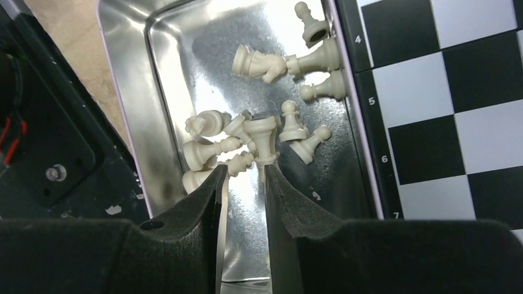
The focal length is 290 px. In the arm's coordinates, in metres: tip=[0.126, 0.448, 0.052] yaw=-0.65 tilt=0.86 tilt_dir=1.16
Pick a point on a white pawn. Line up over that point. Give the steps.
White pawn: at (303, 147)
Going straight down, the gripper lands at: (259, 161)
Gap right in the image: about 0.026 m
Gap up in the image: about 0.010 m
Image right, in the arm's axes = (cos(yaw), sin(yaw)) = (cos(-0.65), sin(-0.65)) = (0.796, -0.605)
Image up, in the arm's axes = (-sin(yaw), cos(yaw)) = (0.605, 0.796)
Move = gap right * image right + gap up * image up = 0.026 * (0.796, -0.605) + 0.010 * (0.605, 0.796) = (0.027, -0.008) m
Target = tip + move = (0.126, 0.448) + (0.027, -0.008) = (0.153, 0.440) m
Length of the move = sqrt(0.027^2 + (-0.008)^2) = 0.028 m
Already lined up (within 0.02 m)? 0.028 >= 0.02, so no
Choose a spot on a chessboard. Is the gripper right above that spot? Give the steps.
Chessboard: at (435, 32)
Going straight down, the gripper lands at: (259, 161)
Gap right in the image: about 0.091 m
Gap up in the image: about 0.069 m
Image right, in the arm's axes = (cos(yaw), sin(yaw)) = (cos(-0.65), sin(-0.65)) = (0.796, -0.605)
Image up, in the arm's axes = (-sin(yaw), cos(yaw)) = (0.605, 0.796)
Move = gap right * image right + gap up * image up = 0.091 * (0.796, -0.605) + 0.069 * (0.605, 0.796) = (0.114, 0.000) m
Target = tip + move = (0.126, 0.448) + (0.114, 0.000) = (0.240, 0.448) m
Length of the move = sqrt(0.114^2 + 0.000^2) = 0.114 m
Lined up (within 0.02 m)? 0.114 >= 0.02, so no
